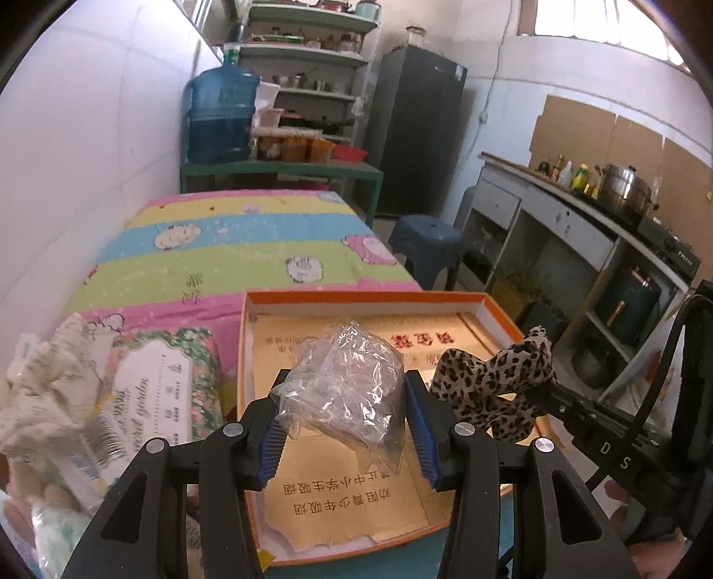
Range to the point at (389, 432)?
I'd say 95 mm.
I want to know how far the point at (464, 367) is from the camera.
Estimated at 164 mm.
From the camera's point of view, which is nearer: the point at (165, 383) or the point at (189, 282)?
The point at (165, 383) is closer to the camera.
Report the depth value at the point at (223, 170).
Approximately 858 mm.
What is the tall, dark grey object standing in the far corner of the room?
It appears to be a refrigerator.
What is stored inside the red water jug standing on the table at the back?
The jug is blue, not red.
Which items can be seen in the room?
Plastic bag, board, patterned cloth, water jug, stool, shelves, refrigerator, pot, bottles.
